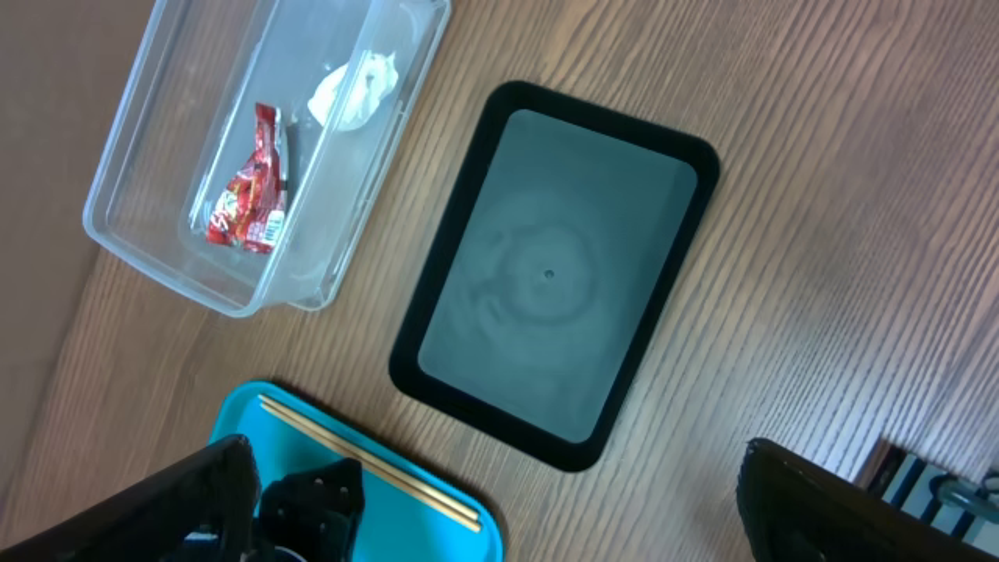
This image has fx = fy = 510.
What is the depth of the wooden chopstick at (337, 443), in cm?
48.8
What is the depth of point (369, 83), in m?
0.424
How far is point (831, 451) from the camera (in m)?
0.383
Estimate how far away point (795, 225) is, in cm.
38.6
